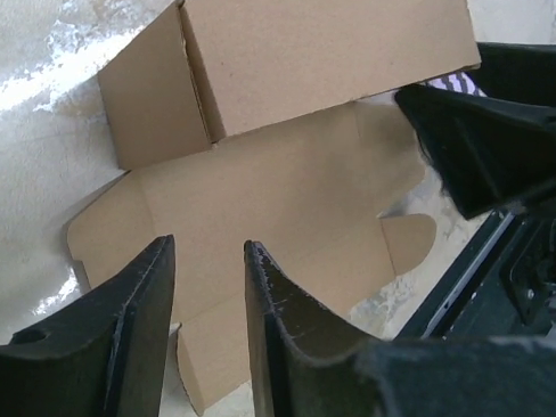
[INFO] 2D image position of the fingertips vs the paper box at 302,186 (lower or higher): lower
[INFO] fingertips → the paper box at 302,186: 0.16 metres
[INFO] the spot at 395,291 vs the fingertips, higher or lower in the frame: lower
